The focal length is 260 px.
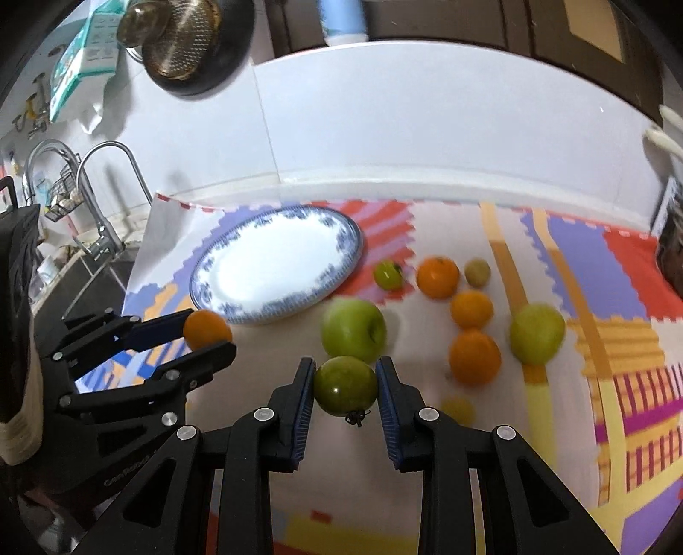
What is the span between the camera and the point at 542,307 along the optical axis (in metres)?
0.157

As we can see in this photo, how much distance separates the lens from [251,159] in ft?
1.214

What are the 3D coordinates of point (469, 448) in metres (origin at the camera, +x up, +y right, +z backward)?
(-0.046, 0.037, -0.062)

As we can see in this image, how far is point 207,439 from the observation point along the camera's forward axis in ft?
0.211

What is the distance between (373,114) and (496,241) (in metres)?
0.230

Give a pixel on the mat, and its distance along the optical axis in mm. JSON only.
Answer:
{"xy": [568, 256], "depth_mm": 251}

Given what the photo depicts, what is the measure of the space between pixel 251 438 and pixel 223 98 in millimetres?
442

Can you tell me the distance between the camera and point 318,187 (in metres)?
0.373

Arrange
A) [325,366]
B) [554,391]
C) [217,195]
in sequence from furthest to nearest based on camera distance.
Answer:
[217,195]
[554,391]
[325,366]

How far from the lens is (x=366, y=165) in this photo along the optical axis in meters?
0.348

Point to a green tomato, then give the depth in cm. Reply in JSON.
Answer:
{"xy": [346, 385], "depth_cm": 10.1}

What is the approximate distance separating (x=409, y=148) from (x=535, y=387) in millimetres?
322

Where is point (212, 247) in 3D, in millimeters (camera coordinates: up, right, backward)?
(66, -189, -338)

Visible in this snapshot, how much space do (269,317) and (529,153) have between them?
1.294ft

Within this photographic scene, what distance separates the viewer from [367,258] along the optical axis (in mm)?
290

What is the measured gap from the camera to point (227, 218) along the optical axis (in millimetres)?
415

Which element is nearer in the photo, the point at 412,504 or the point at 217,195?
the point at 412,504

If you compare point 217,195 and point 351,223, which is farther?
point 217,195

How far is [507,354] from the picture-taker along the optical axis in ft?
0.603
